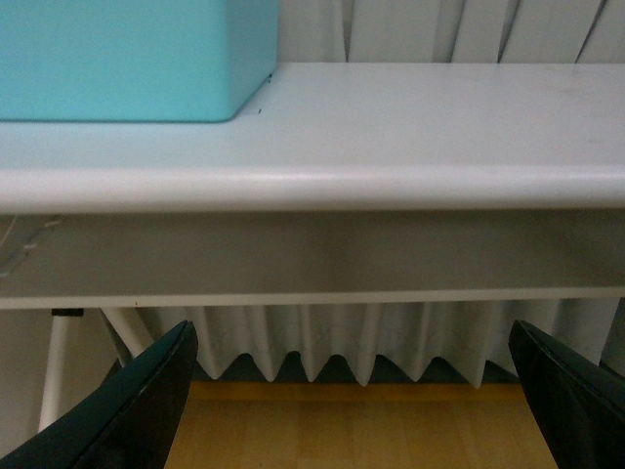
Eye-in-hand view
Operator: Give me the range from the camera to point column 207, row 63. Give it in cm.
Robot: Depth: 26.1 cm.
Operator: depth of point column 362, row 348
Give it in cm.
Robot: Close to 84.2 cm.
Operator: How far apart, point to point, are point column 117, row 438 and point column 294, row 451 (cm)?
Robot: It's about 83.3 cm.
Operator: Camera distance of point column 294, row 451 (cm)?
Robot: The depth is 79.6 cm.
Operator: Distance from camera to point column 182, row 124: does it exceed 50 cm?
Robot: No.
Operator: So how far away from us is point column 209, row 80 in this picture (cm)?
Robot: The camera is 26.7 cm from point column 209, row 80.
